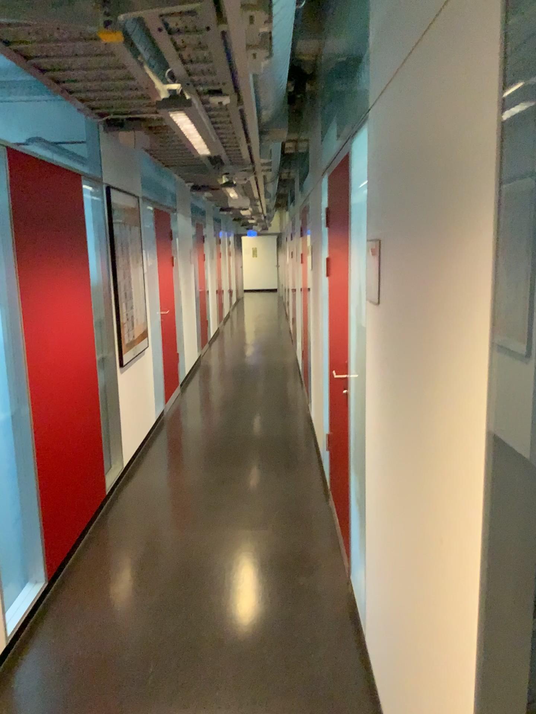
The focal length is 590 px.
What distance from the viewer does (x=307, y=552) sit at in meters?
3.30

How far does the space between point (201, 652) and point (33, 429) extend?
128cm

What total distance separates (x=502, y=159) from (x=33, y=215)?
2471mm

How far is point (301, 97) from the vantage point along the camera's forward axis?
4094mm

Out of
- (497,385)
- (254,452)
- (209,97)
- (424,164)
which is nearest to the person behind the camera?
(497,385)

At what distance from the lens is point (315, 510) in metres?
3.82

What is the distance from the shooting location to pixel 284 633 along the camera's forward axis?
2605 millimetres

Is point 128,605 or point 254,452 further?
point 254,452

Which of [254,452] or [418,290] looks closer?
[418,290]

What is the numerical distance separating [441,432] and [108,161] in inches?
145

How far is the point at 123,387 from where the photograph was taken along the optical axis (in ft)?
14.8

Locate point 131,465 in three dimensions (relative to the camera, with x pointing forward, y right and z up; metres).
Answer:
(4.61, -1.05, -0.91)

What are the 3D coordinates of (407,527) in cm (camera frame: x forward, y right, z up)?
(160, 38, -48)

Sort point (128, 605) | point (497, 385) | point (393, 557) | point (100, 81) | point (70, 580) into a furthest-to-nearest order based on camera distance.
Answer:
point (70, 580) → point (128, 605) → point (100, 81) → point (393, 557) → point (497, 385)

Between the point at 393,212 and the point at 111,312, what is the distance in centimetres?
300

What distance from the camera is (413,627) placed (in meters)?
1.53

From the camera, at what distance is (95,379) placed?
12.0 ft

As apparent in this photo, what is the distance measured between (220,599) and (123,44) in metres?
2.40

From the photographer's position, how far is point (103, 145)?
4156 millimetres

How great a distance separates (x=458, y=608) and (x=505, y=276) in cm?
65

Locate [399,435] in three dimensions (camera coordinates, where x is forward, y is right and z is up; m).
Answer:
(1.68, 0.38, -0.24)

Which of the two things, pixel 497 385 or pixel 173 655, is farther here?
pixel 173 655

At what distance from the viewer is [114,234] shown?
4.30 meters
